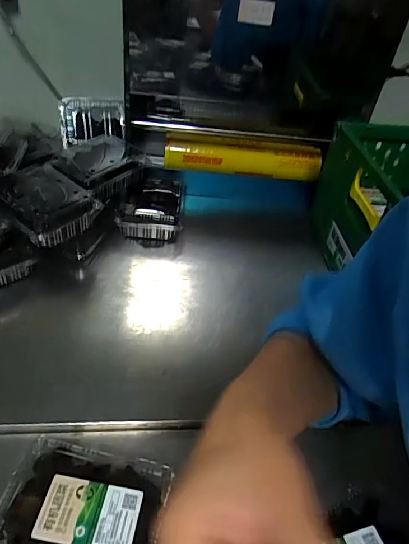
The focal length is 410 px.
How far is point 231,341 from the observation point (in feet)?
2.11

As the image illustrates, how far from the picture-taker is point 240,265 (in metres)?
0.79

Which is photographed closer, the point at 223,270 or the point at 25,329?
the point at 25,329

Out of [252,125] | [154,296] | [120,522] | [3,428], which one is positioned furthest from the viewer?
[252,125]

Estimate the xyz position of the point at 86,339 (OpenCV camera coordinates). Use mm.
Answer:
(-182, 104, 619)

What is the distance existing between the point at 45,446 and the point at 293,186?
76.4 centimetres

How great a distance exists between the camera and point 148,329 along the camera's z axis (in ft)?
2.07

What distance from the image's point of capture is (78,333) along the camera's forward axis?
0.62 metres

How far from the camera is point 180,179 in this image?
90.8 cm

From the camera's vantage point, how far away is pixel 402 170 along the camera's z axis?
0.82 metres

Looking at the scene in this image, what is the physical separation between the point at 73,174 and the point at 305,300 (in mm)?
543

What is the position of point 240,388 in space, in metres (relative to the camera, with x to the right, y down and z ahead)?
(0.021, 0.068, 0.238)

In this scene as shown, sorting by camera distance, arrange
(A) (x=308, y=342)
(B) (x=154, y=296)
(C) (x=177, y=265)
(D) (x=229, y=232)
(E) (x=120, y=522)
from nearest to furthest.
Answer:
(A) (x=308, y=342)
(E) (x=120, y=522)
(B) (x=154, y=296)
(C) (x=177, y=265)
(D) (x=229, y=232)

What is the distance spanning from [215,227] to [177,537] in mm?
766

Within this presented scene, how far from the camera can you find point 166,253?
2.531 feet

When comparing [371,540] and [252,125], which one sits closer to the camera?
[371,540]

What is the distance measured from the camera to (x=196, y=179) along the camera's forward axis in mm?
928

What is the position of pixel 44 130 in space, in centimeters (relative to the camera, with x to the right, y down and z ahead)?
(-39.7, -35.3, 100.1)

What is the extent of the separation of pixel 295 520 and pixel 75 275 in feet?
2.06

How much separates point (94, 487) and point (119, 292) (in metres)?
0.33

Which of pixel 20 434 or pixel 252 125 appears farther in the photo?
pixel 252 125

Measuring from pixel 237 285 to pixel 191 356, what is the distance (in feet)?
0.62

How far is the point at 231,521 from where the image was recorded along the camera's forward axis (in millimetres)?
159
